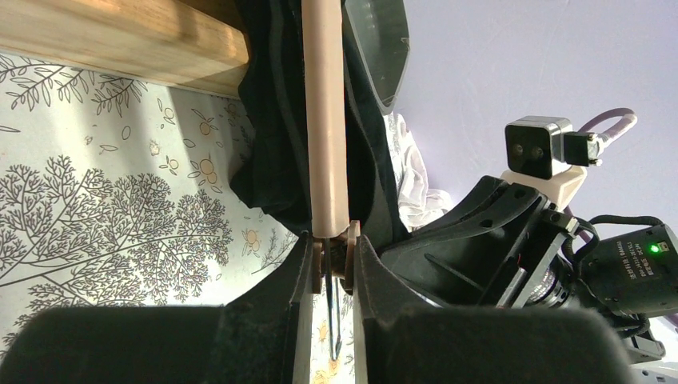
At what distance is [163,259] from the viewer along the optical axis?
175 mm

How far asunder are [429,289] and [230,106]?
0.19m

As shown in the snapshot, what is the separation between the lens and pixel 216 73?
0.597ft

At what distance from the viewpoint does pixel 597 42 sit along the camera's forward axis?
0.62 metres

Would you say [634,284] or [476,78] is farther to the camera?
[476,78]

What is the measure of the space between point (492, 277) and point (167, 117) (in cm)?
22.5

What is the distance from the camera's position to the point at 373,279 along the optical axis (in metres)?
0.09

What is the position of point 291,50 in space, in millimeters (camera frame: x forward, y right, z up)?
(175, -25, 74)

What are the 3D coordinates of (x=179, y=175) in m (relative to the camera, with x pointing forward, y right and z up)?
(0.191, -0.090, 0.011)

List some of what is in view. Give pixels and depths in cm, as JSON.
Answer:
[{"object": "underwear", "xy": [271, 128], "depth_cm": 19.7}]

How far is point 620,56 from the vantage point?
61.0 cm

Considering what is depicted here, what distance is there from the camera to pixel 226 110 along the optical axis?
0.23 meters

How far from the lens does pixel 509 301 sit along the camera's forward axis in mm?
229

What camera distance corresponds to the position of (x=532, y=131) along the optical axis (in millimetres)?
255

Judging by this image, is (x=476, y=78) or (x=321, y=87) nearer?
(x=321, y=87)

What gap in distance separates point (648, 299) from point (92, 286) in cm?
33.1

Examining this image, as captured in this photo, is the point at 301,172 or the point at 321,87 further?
the point at 301,172

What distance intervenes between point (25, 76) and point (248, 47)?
9.1 centimetres
